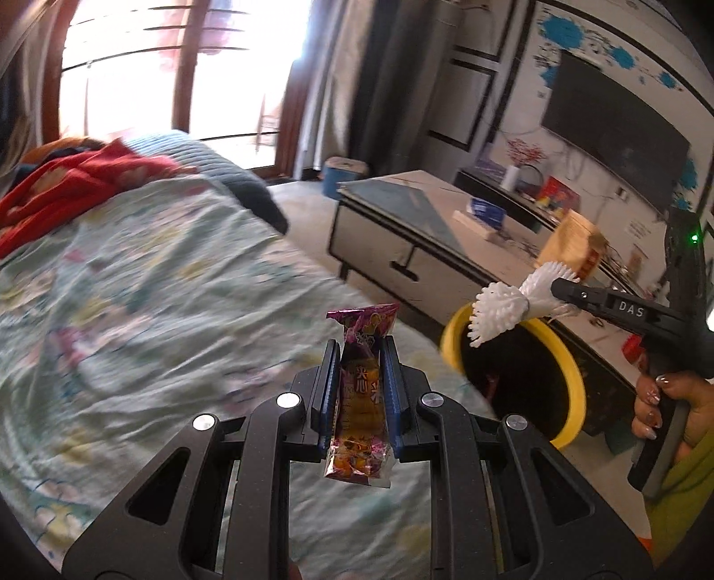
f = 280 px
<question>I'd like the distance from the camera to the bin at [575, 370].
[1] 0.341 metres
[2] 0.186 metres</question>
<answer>[1]</answer>
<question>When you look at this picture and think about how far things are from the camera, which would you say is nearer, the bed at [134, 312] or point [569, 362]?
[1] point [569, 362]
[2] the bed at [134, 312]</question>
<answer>[2]</answer>
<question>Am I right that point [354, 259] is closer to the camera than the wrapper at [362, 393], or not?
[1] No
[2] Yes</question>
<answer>[1]</answer>
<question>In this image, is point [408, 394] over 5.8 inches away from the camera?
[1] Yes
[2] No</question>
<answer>[2]</answer>
